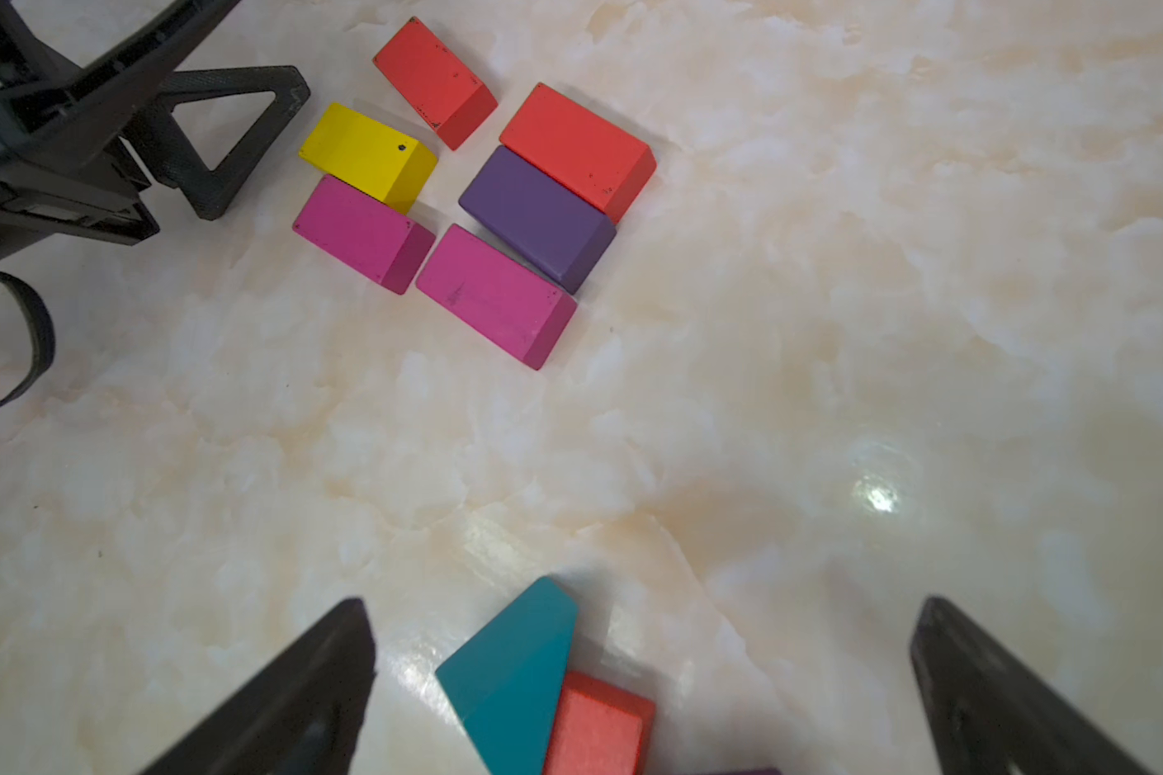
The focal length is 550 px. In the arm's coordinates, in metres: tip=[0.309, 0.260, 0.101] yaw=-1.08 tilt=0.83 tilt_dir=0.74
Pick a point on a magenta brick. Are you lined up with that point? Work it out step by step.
Magenta brick: pixel (493, 294)
Where the gripper would land, going straight down: (715, 589)
Gap right in the image ≈ -0.079 m
Gap up in the image ≈ 0.094 m
Image right, in the arm's axes = (cos(yaw), sin(yaw)) = (cos(-1.08), sin(-1.08)) = (0.471, -0.882)
Image up, in the arm's axes = (-sin(yaw), cos(yaw)) = (0.882, 0.471)
Move = gap right × image right + gap up × image up = -0.079 × (0.471, -0.882) + 0.094 × (0.882, 0.471) = (0.046, 0.114) m
Target = tip + move = (0.309, 0.260) + (0.046, 0.114) = (0.355, 0.374) m
Distance to move = √(0.046² + 0.114²) = 0.123 m
Lined up (within 0.02 m)? 0.123 ≥ 0.02, so no
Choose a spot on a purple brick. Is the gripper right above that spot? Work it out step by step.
Purple brick: pixel (536, 215)
Where the gripper would land, going straight down: (715, 589)
Gap right in the image ≈ -0.062 m
Gap up in the image ≈ 0.123 m
Image right, in the arm's axes = (cos(yaw), sin(yaw)) = (cos(-1.08), sin(-1.08)) = (0.471, -0.882)
Image up, in the arm's axes = (-sin(yaw), cos(yaw)) = (0.882, 0.471)
Move = gap right × image right + gap up × image up = -0.062 × (0.471, -0.882) + 0.123 × (0.882, 0.471) = (0.079, 0.113) m
Target = tip + move = (0.309, 0.260) + (0.079, 0.113) = (0.388, 0.373) m
Distance to move = √(0.079² + 0.113²) = 0.138 m
Lined up (within 0.02 m)? 0.138 ≥ 0.02, so no
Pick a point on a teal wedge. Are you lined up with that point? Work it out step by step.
Teal wedge: pixel (509, 687)
Where the gripper would land, going straight down: (715, 589)
Gap right in the image ≈ -0.054 m
Gap up in the image ≈ -0.023 m
Image right, in the arm's axes = (cos(yaw), sin(yaw)) = (cos(-1.08), sin(-1.08)) = (0.471, -0.882)
Image up, in the arm's axes = (-sin(yaw), cos(yaw)) = (0.882, 0.471)
Move = gap right × image right + gap up × image up = -0.054 × (0.471, -0.882) + (-0.023) × (0.882, 0.471) = (-0.046, 0.037) m
Target = tip + move = (0.309, 0.260) + (-0.046, 0.037) = (0.263, 0.297) m
Distance to move = √((-0.046)² + 0.037²) = 0.059 m
Lined up (within 0.02 m)? 0.059 ≥ 0.02, so no
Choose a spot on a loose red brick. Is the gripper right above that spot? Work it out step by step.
Loose red brick: pixel (592, 756)
Where the gripper would land, going straight down: (715, 589)
Gap right in the image ≈ -0.035 m
Gap up in the image ≈ -0.042 m
Image right, in the arm's axes = (cos(yaw), sin(yaw)) = (cos(-1.08), sin(-1.08)) = (0.471, -0.882)
Image up, in the arm's axes = (-sin(yaw), cos(yaw)) = (0.882, 0.471)
Move = gap right × image right + gap up × image up = -0.035 × (0.471, -0.882) + (-0.042) × (0.882, 0.471) = (-0.054, 0.011) m
Target = tip + move = (0.309, 0.260) + (-0.054, 0.011) = (0.255, 0.271) m
Distance to move = √((-0.054)² + 0.011²) = 0.055 m
Lined up (within 0.02 m)? 0.055 ≥ 0.02, so no
